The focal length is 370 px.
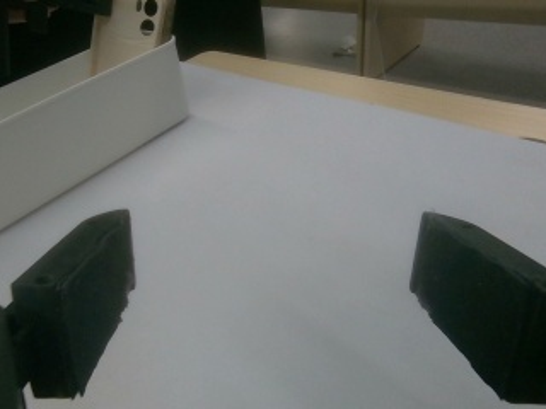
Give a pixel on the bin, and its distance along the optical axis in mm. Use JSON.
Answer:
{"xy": [48, 145], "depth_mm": 331}

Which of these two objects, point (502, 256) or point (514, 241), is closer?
point (502, 256)

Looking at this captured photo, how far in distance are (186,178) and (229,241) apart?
10.2cm

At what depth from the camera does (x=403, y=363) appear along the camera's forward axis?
0.687ft

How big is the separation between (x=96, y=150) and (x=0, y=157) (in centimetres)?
8.8

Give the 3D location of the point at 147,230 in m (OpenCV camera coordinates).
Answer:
(-0.108, 0.023, 0.310)

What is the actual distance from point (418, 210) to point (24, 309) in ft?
0.915

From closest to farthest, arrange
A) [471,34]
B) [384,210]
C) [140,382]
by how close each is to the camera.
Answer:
[140,382]
[384,210]
[471,34]

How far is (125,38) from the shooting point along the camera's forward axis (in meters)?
0.410

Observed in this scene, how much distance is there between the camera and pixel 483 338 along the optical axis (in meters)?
0.078

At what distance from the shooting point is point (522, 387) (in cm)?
7.3

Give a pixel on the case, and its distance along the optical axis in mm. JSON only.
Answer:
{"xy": [137, 21], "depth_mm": 402}

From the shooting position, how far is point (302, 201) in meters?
0.315

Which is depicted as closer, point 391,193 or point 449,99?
point 391,193

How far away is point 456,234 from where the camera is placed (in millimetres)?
86

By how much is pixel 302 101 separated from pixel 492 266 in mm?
394

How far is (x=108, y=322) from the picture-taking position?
0.260 feet

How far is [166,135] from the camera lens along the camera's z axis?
1.401ft

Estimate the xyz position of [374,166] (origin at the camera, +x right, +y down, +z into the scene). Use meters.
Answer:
(0.089, -0.034, 0.340)
